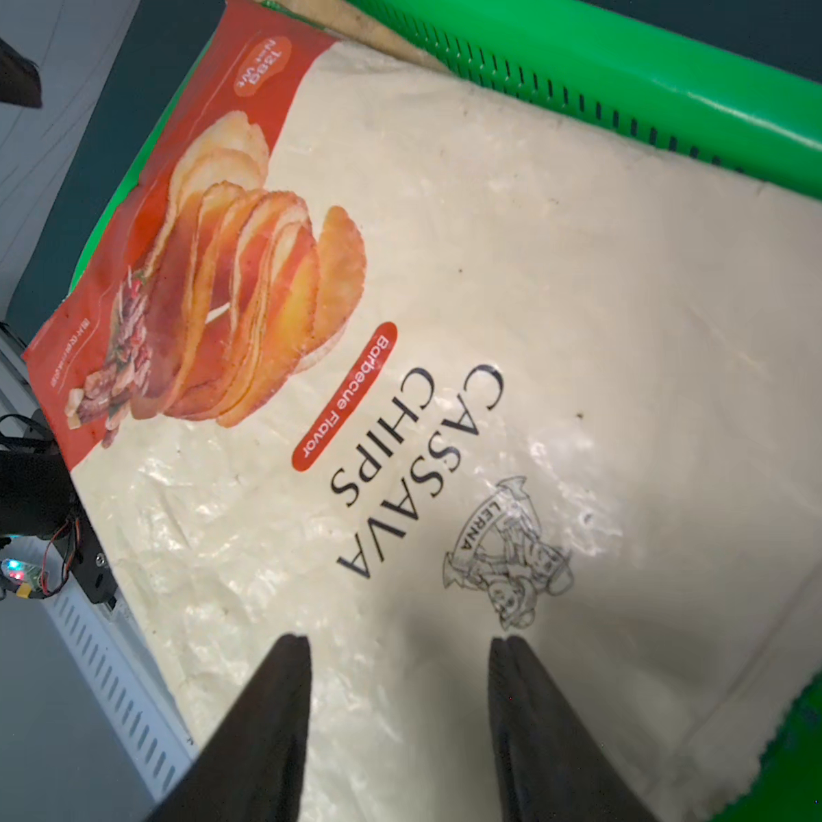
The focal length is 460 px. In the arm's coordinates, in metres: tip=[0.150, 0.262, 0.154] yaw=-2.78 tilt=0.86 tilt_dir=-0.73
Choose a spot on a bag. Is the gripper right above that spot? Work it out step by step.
Bag: pixel (464, 372)
Going straight down, the gripper lands at: (450, 635)
Offset right in the image: about 0.010 m
Offset up in the image: about 0.065 m
Image right, in the arm's axes = (cos(yaw), sin(yaw)) = (cos(-2.78), sin(-2.78)) = (-0.935, -0.354)
Image up, in the arm's axes = (-sin(yaw), cos(yaw)) = (0.354, -0.935)
Move = offset right * image right + offset up * image up = 0.010 * (-0.935, -0.354) + 0.065 * (0.354, -0.935) = (0.014, -0.064) m
New position = tip + move = (0.150, 0.262) + (0.014, -0.064) = (0.164, 0.198) m
Distance to move = sqrt(0.014^2 + (-0.064)^2) = 0.066 m
Lined up (within 0.02 m)? 0.066 >= 0.02, so no
